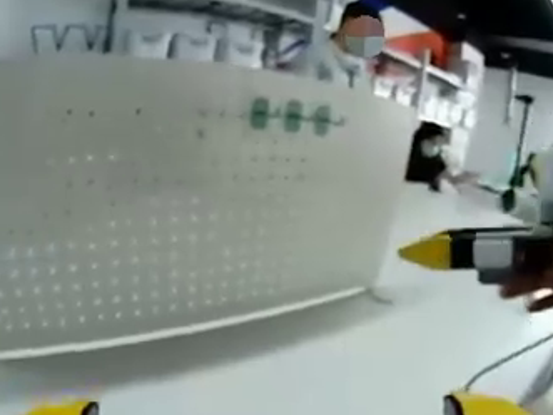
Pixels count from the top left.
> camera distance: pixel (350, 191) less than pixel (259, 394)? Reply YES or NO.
NO
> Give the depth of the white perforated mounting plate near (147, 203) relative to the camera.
It's about 40.1 centimetres away.
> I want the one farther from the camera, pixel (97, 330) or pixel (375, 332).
pixel (375, 332)
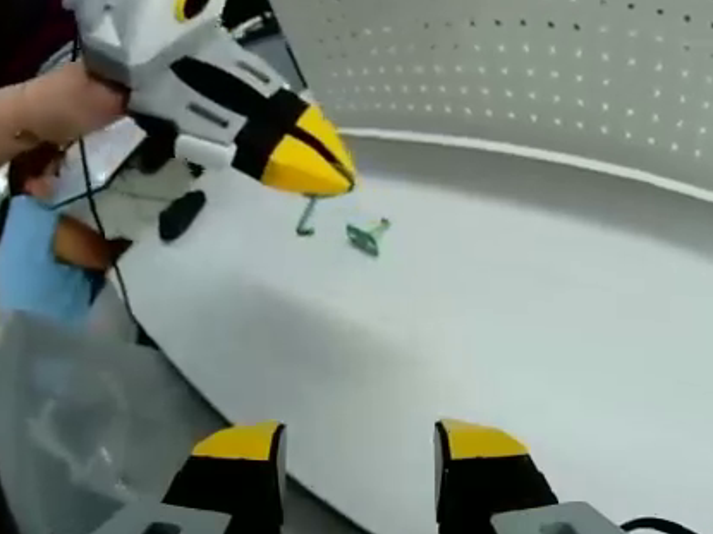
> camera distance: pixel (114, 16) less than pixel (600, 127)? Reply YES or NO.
YES
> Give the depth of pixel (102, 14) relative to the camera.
It's about 10.7 centimetres away.
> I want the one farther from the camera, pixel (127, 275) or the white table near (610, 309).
pixel (127, 275)
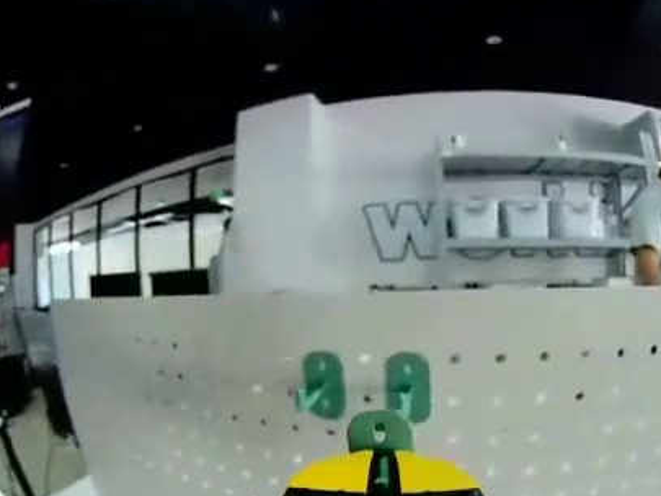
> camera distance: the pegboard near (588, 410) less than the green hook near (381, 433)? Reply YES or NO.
NO
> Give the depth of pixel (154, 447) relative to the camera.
It's about 26.3 centimetres away.
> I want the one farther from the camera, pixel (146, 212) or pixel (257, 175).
pixel (146, 212)
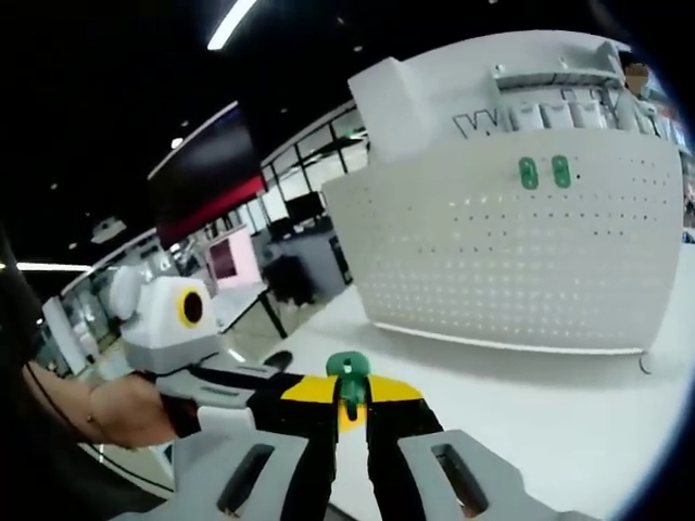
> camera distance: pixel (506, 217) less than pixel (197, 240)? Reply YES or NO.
YES
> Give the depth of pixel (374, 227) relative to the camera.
It's about 43.9 centimetres away.
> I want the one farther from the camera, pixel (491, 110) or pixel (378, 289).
pixel (491, 110)
